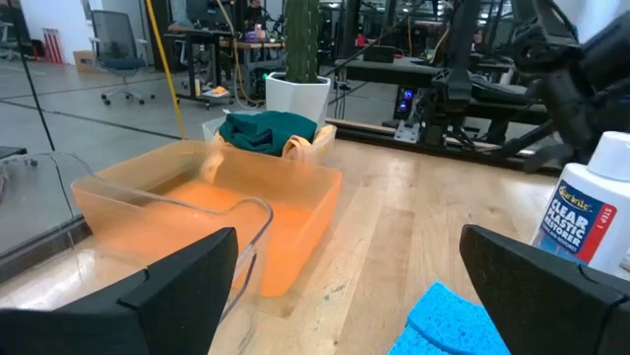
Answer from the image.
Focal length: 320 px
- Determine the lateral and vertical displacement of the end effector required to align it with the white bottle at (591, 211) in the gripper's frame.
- Move 18.9 cm right and 4.4 cm down.
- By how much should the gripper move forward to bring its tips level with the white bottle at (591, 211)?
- Looks like 11.3 cm.
